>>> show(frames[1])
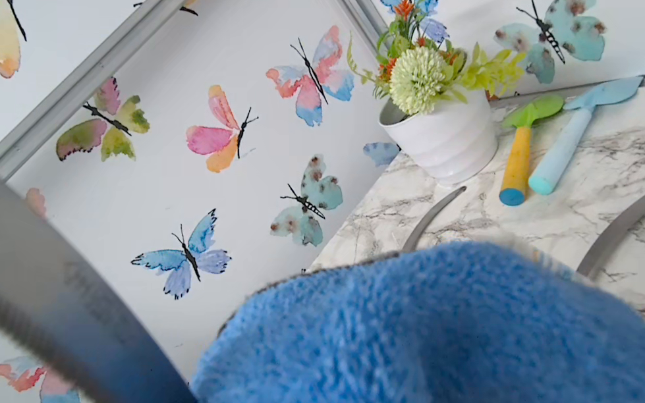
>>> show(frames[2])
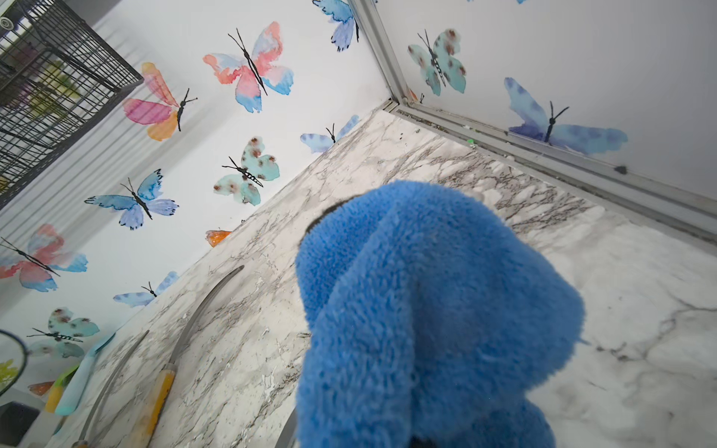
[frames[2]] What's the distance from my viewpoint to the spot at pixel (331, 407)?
About 5.1 cm

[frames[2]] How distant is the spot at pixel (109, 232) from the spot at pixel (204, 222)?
About 17.1 cm

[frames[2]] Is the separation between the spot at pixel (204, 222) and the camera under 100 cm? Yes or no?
Yes

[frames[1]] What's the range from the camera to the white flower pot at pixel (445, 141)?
About 52.8 cm

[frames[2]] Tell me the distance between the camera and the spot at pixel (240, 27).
About 43.8 cm

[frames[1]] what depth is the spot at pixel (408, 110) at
About 49.4 cm

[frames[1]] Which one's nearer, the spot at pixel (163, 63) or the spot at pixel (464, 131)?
The spot at pixel (464, 131)

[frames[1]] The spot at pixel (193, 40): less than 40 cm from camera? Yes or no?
No

